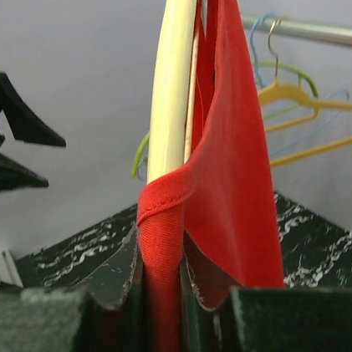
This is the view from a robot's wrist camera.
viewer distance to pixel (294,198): 96.9 centimeters
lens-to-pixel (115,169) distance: 101.3 centimeters
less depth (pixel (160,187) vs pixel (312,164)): pixel (160,187)
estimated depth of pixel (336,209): 85.7 centimeters
